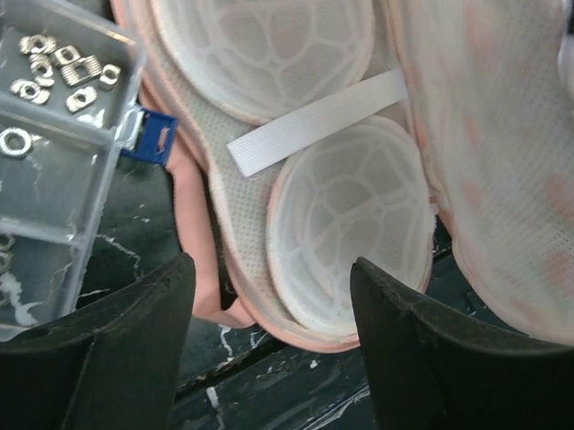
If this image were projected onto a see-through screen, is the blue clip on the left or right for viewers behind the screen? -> right
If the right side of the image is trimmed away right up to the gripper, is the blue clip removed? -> no
